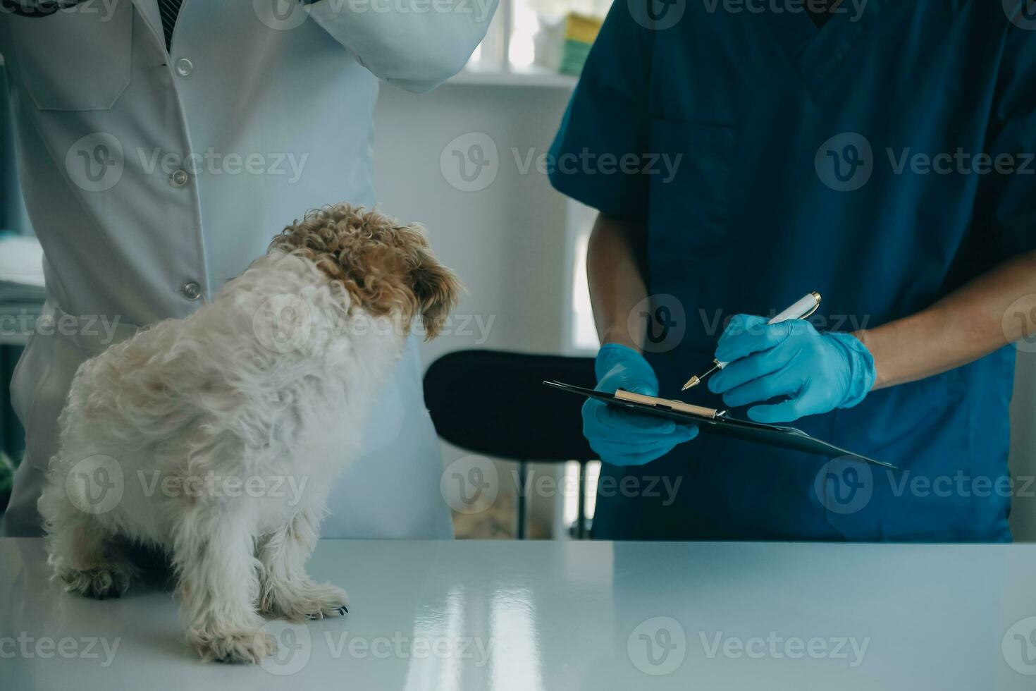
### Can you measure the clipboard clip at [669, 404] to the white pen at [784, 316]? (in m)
Approximately 0.153 m

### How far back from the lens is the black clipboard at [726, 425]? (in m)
Approximately 0.911 m

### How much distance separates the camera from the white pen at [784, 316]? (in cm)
Approximately 101.8 cm

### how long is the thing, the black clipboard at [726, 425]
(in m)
Approximately 0.289 m

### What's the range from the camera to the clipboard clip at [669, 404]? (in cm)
Approximately 94.4 cm

